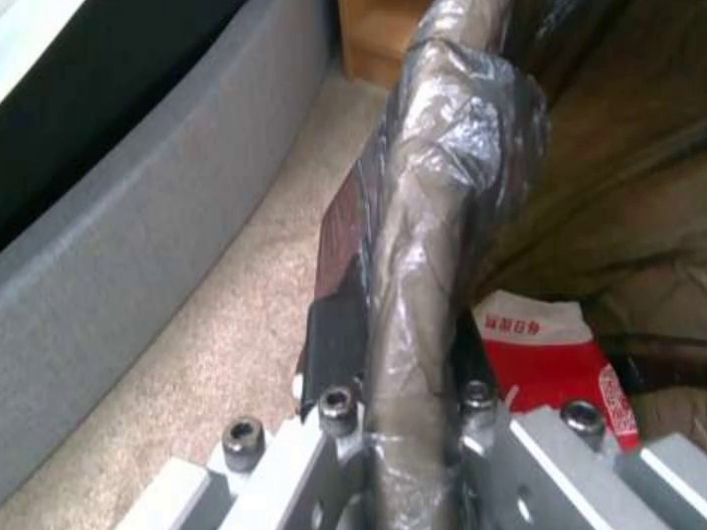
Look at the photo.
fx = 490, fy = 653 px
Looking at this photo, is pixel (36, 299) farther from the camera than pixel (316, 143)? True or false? False.
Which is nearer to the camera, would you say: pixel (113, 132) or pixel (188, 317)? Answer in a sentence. Pixel (113, 132) is nearer the lens.
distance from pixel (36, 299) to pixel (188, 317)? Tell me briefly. Somewhere around 17.5 centimetres.
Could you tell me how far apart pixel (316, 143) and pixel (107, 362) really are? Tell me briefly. roughly 35.8 centimetres
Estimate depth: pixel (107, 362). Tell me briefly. Around 51.0 centimetres.
